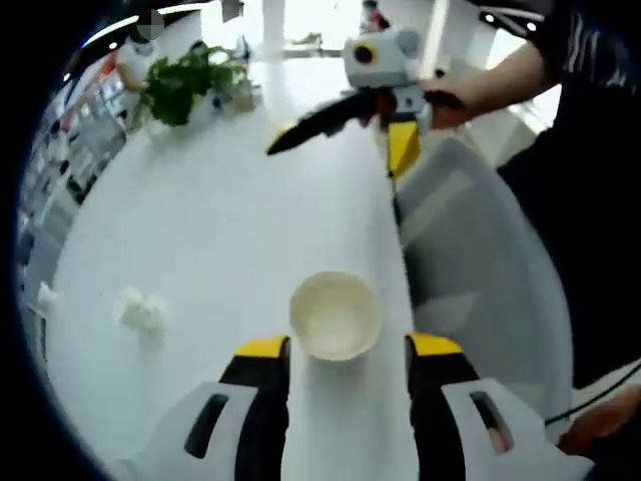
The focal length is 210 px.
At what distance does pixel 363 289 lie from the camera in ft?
0.570

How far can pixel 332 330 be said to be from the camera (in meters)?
0.160

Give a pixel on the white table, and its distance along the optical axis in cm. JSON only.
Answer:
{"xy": [210, 230], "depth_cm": 31.0}

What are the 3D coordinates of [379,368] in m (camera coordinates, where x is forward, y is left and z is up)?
(0.227, -0.045, -0.147)

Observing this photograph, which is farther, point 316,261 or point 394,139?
point 316,261

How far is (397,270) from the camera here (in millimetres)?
298

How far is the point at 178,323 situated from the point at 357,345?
259 mm

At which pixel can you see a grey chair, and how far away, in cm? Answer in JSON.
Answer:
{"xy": [471, 251], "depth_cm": 25.8}

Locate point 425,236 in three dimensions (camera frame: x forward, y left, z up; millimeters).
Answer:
(330, -135, 16)

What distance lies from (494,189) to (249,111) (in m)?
0.717

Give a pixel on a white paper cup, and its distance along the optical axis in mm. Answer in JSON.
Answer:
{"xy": [336, 314], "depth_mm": 168}

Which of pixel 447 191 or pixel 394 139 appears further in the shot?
pixel 447 191

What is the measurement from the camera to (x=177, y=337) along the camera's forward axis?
21.4cm

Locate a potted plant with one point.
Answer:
[185,85]

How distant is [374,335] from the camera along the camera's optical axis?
15.4 centimetres

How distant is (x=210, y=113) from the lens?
19.95 inches

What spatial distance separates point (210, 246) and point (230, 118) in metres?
0.504

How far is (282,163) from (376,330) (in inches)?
14.71

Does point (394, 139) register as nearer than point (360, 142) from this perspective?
Yes

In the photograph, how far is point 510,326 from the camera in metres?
0.183

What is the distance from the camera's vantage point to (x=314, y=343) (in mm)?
150
